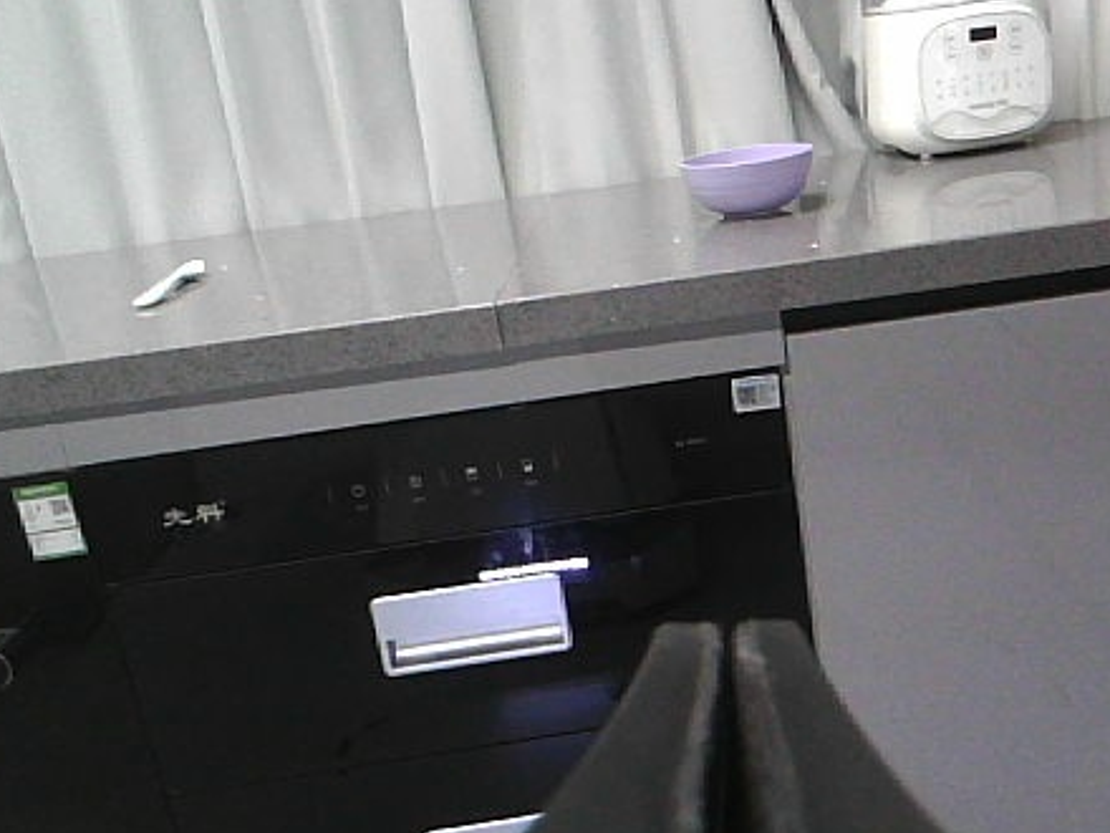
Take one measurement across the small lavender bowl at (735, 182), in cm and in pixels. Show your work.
Real span ~ 11.4 cm
Edges: (691, 189), (808, 173)
Span in pixels = sqrt((808 - 691)**2 + (189 - 173)**2) = 118 px
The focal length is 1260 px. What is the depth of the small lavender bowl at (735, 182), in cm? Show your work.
Distance from the camera = focal length * real span / span in pixels = 1260 * 11.4 / 118 = 121.7 cm
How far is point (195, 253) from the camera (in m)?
1.463
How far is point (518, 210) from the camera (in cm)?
150.2
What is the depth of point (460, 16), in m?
1.545
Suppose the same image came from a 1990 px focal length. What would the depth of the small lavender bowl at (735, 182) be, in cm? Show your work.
Distance from the camera = focal length * real span / span in pixels = 1990 * 11.4 / 118 = 192.3 cm
